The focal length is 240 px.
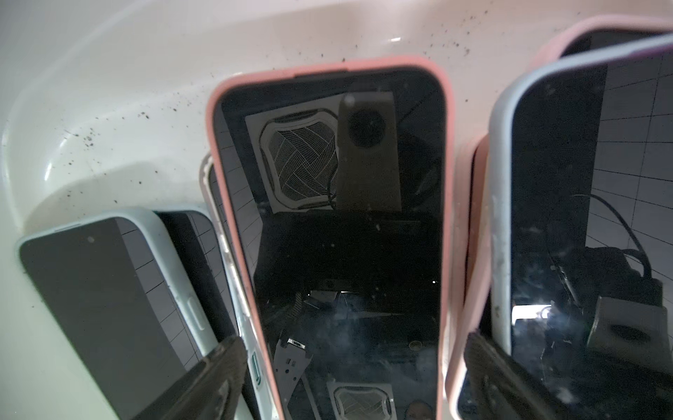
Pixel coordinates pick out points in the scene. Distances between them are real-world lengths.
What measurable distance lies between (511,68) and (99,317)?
0.226 meters

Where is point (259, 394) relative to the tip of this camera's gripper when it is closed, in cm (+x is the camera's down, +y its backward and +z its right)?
(5.4, -4.7, -5.2)

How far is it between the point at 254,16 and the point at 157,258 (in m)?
0.109

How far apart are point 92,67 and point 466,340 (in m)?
0.195

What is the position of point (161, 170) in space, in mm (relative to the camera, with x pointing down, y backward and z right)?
(-19, -119, -93)

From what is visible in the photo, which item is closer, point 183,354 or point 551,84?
point 551,84

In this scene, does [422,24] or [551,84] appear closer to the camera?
[551,84]

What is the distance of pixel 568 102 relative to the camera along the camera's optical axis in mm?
62

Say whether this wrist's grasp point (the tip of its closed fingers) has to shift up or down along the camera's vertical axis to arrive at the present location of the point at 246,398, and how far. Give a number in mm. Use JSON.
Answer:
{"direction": "down", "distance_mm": 56}

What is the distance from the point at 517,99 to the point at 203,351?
162 mm

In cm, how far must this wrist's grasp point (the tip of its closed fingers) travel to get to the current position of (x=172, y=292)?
8.5

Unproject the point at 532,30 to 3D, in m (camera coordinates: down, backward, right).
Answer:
(-0.072, -0.101, 0.080)

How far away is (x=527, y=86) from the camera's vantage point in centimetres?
6.2

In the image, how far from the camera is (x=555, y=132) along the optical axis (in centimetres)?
6.4

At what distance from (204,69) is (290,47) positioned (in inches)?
1.58

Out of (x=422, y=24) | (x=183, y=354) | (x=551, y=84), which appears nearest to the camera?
(x=551, y=84)

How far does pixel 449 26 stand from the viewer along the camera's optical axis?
3.93 inches

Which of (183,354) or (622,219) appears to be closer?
(622,219)

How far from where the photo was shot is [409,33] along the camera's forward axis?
0.101 meters

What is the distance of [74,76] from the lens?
10.8 centimetres

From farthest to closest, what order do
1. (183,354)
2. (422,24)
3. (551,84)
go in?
(183,354) > (422,24) > (551,84)

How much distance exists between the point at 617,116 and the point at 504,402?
81mm

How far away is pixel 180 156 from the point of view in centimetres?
11.7

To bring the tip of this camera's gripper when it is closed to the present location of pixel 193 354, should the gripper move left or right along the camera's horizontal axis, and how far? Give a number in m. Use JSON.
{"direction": "left", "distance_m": 0.078}

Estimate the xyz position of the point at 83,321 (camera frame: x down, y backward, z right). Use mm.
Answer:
(52, -119, -132)

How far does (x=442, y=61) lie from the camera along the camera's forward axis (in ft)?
0.341

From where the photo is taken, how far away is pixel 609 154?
0.211ft
